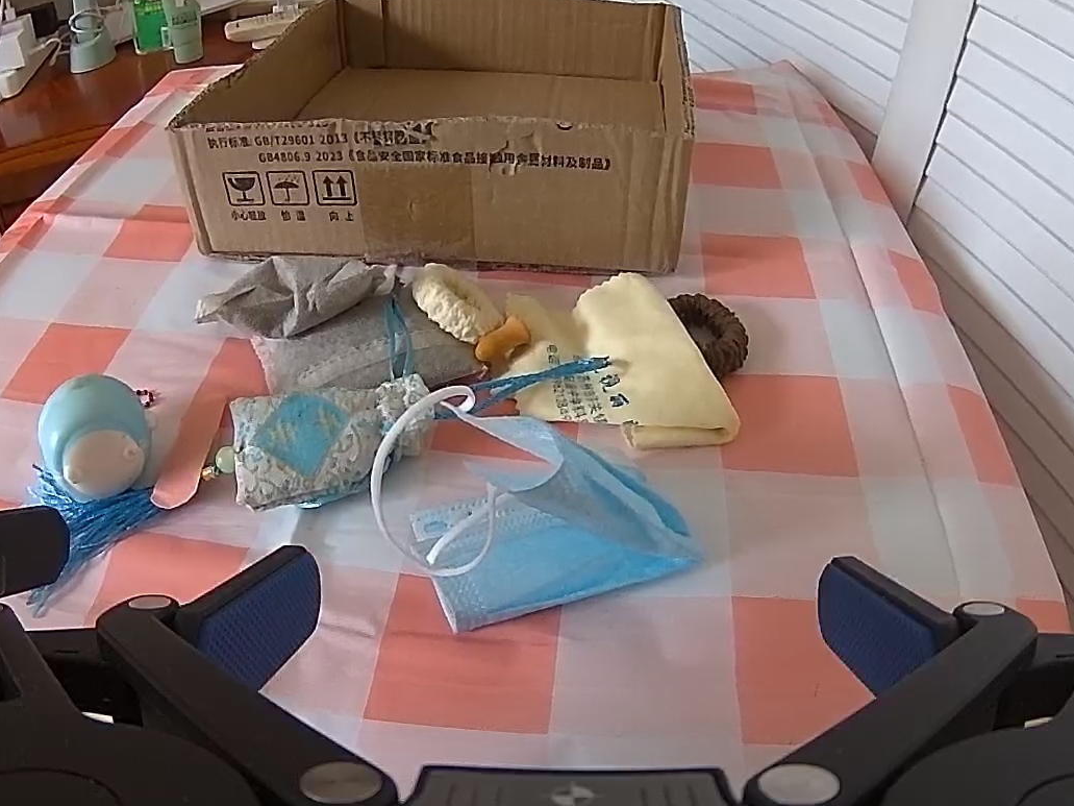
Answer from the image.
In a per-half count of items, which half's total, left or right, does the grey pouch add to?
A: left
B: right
A
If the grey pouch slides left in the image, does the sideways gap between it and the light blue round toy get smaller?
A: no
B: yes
B
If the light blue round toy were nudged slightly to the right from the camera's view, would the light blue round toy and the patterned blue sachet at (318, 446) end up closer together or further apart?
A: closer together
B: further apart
A
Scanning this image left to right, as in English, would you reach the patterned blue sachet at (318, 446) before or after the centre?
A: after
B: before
B
